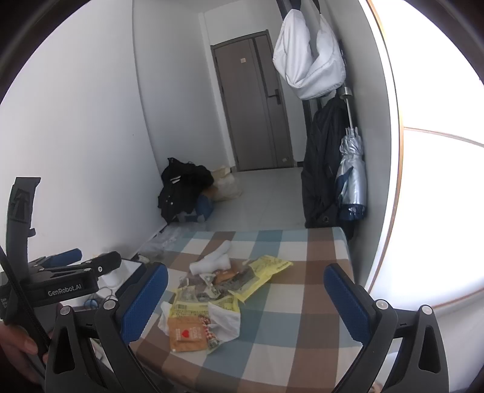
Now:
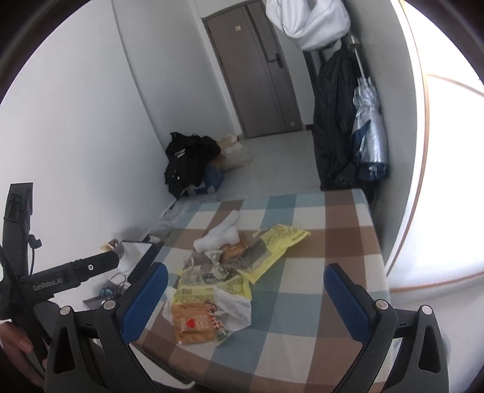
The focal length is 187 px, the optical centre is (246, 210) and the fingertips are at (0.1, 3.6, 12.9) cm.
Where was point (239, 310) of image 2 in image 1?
[230, 323]
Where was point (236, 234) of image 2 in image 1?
[228, 261]
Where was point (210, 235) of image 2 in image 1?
[205, 260]
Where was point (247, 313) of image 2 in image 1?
[236, 326]
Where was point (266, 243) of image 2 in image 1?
[255, 270]
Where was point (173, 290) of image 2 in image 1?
[169, 305]
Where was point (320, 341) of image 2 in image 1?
[299, 351]
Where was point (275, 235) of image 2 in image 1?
[262, 264]
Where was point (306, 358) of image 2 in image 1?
[287, 365]
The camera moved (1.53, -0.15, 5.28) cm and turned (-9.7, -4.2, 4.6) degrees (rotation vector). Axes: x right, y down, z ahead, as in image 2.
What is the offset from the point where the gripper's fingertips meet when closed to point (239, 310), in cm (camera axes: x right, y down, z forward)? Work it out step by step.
Match in image 1: (230, 323)
Lens distortion: too large to triangulate
Depth ≈ 20.9 cm
Right of the camera ≈ -0.9 cm
Down from the camera ≈ 12.5 cm
Offset = (right, down, depth) − fingertips = (-0.9, 12.5, 20.9) − (0.1, 3.6, 12.9) = (-1.0, 8.9, 8.0) cm
Between the fingers? no
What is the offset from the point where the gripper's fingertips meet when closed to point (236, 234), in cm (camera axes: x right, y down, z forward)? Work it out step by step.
Match in image 1: (228, 261)
Lens distortion: small
With the camera's turn undone = (228, 261) rotated by (9.7, 4.2, -4.6) degrees = (245, 229)
Disparity in x = 245 − 236 = 9 px, too small to triangulate
Depth ≈ 34.0 cm
Right of the camera ≈ -1.9 cm
Down from the camera ≈ 4.5 cm
Offset = (right, down, depth) − fingertips = (-1.9, 4.5, 34.0) − (0.1, 3.6, 12.9) = (-2.0, 0.9, 21.1) cm
Between the fingers? no
